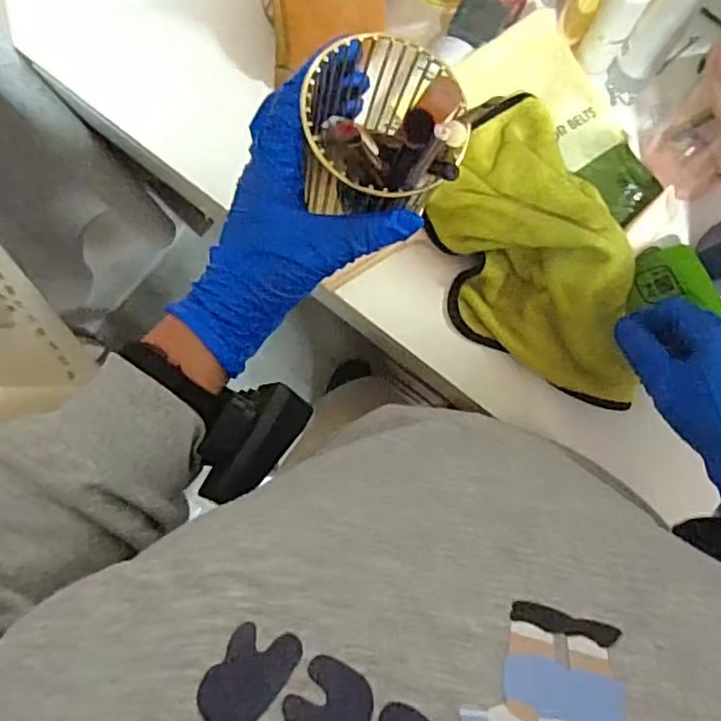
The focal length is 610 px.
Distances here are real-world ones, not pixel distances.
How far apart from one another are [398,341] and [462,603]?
326 mm

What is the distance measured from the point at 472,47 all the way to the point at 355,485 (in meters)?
0.39

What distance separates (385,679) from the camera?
155 millimetres

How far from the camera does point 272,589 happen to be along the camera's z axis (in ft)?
0.58

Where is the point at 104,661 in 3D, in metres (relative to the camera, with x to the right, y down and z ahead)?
(-0.063, 0.076, 0.167)

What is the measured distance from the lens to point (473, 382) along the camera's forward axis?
481mm

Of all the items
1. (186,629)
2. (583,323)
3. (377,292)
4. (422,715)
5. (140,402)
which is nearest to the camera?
(422,715)

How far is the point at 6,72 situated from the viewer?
52.7 centimetres

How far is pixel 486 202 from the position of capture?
44.3 cm

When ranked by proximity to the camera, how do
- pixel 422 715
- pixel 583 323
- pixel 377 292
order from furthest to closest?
pixel 377 292 > pixel 583 323 > pixel 422 715

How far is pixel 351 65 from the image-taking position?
0.30 meters

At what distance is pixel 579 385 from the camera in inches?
17.96

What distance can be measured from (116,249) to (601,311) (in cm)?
76.6

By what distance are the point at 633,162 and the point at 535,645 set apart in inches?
16.82

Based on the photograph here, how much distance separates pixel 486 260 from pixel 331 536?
321 millimetres

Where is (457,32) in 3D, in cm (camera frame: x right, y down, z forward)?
(7.8, -25.8, 46.9)

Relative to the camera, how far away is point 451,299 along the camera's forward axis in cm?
48.2

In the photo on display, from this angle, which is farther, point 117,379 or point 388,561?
point 117,379

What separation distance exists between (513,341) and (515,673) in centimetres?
32.9

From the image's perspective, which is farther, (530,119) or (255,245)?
(530,119)

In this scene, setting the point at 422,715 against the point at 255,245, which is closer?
the point at 422,715

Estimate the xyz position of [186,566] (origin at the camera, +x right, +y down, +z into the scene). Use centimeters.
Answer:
(-4.9, 6.0, 18.9)

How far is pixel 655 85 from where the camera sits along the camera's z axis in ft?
1.59
